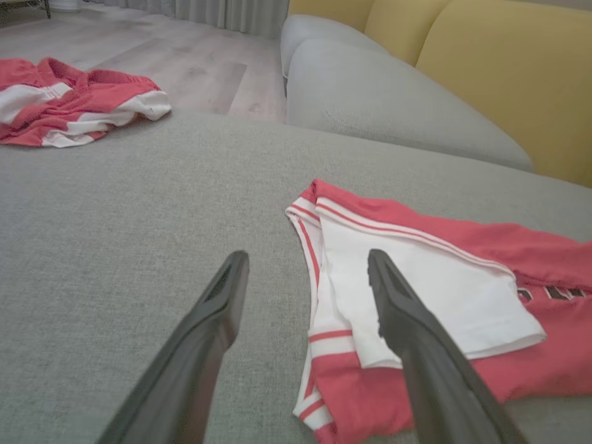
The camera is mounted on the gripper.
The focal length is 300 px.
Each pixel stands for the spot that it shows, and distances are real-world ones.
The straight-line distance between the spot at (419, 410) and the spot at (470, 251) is 207 millimeters.
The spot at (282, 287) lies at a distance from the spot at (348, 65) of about 945 millimeters.
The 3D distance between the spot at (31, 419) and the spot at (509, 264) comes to 322 millimeters.
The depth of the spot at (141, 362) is 155 millimeters.
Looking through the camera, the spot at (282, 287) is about 202 millimeters away.
